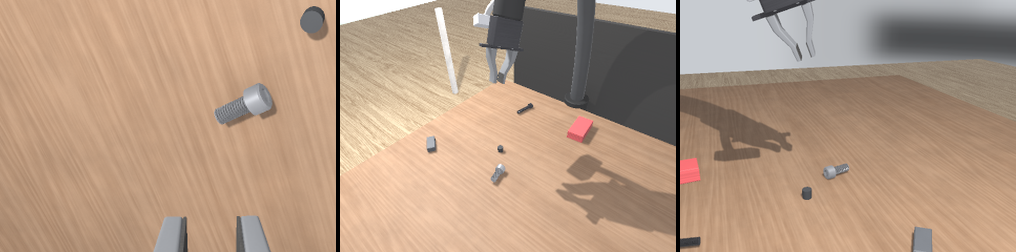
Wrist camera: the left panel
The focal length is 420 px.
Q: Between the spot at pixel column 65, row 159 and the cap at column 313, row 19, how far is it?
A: That's roughly 12.8in.
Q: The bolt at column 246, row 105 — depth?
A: Looks like 13.7in.
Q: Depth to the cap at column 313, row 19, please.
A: Approximately 11.9in.
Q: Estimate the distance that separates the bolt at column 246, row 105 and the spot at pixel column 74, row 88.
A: I get 7.6in.
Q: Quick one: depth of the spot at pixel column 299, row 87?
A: Depth: 13.7in.
